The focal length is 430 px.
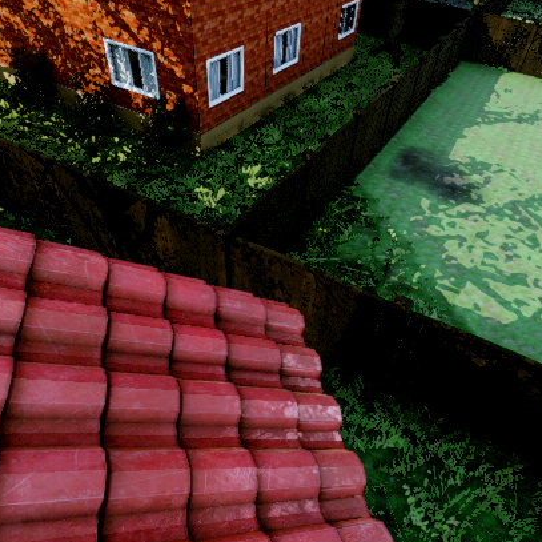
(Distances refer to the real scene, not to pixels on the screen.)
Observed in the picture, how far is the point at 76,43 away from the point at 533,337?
1611 centimetres

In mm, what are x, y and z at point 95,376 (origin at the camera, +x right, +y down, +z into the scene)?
(-1093, 666, 2736)

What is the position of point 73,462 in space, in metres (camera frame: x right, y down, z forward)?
(-1.03, 1.02, 2.30)

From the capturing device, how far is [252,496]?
2.74 metres

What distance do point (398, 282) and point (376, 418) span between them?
3.84 m

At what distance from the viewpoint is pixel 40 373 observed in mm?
2585

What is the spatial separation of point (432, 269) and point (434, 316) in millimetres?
1790

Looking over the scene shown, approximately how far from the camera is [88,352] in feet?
9.67

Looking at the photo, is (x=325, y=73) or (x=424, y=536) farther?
(x=325, y=73)

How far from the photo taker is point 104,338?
3.05 meters

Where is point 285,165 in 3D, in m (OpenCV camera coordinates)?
(0.54, -3.51, 14.43)

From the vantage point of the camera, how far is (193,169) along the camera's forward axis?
13931 mm

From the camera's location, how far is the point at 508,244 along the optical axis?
468 inches

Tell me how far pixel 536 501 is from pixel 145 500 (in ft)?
23.3

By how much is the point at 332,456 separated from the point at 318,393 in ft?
2.20

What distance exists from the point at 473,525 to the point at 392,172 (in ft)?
36.1

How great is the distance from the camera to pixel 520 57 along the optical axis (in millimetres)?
22917

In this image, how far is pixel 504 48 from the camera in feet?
75.7

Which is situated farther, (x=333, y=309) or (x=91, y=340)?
(x=333, y=309)

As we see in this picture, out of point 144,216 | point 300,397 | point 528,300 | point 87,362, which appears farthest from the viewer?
point 528,300

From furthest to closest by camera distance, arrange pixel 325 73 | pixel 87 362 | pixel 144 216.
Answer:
pixel 325 73 > pixel 144 216 > pixel 87 362

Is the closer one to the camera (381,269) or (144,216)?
(144,216)

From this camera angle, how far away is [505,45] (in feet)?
75.4
